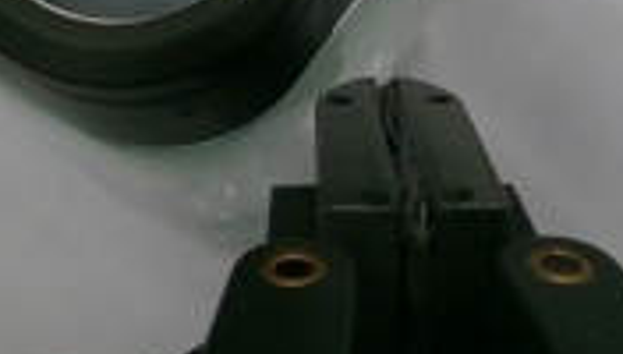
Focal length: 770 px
the surface at (221, 90) distance to camera: 7.3 cm
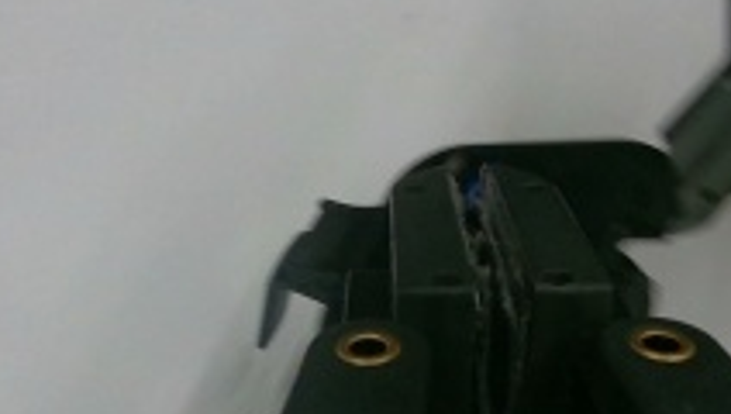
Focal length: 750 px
the surface at (1, 153) distance to camera: 32.2 cm
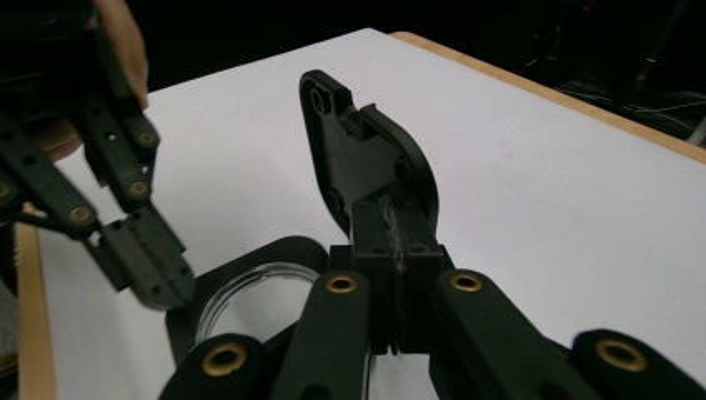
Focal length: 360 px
the surface at (628, 100) distance to camera: 165.3 cm
